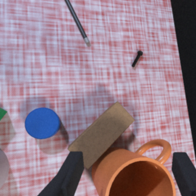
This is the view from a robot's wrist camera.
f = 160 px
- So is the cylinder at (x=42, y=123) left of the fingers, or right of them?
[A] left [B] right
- A
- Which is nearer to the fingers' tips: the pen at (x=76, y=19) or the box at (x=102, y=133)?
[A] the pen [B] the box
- B
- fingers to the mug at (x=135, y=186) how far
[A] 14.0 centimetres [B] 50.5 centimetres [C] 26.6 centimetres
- A
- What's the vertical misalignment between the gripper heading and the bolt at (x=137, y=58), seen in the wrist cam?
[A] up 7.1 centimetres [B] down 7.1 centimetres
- A
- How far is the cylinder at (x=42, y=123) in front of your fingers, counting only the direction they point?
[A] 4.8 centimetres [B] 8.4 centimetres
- B
